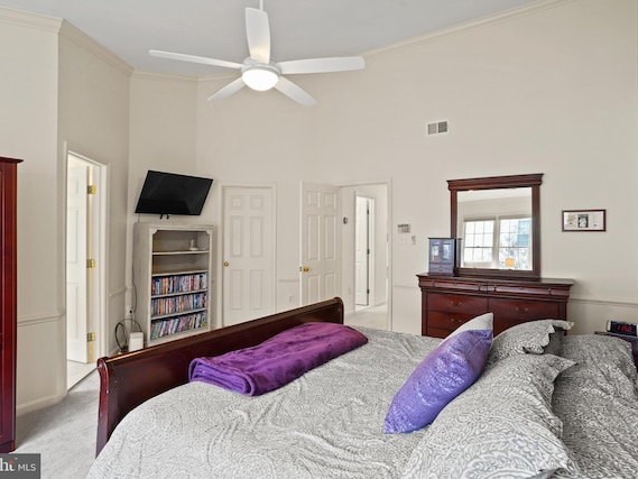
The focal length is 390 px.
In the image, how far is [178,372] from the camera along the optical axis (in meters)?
1.96

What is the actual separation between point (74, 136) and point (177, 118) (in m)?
1.62

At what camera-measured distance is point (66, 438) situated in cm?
267

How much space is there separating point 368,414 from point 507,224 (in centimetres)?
298

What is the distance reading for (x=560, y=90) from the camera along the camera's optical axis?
3.65 metres

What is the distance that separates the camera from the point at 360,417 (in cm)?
154

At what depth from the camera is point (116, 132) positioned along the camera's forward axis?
4.34 metres

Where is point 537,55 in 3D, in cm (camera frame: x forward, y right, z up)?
(376, 209, 176)

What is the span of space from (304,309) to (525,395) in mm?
1910

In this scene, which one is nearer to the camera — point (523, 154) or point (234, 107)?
point (523, 154)

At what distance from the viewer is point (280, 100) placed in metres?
5.15

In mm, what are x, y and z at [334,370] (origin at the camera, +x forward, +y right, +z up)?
(2052, 82, -682)

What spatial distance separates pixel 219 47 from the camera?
4230mm

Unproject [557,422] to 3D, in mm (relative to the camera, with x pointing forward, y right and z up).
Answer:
(1054, 640, -490)

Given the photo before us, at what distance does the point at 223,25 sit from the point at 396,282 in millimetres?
3237

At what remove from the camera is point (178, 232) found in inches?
199

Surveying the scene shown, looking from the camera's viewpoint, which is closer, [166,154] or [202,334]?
[202,334]

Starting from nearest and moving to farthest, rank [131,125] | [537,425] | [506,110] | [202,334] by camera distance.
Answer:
[537,425], [202,334], [506,110], [131,125]

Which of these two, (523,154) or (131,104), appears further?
(131,104)

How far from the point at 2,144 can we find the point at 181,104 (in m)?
2.32

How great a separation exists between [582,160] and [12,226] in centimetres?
447

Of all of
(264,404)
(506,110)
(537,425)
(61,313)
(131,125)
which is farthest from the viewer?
(131,125)

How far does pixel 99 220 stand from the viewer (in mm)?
4118
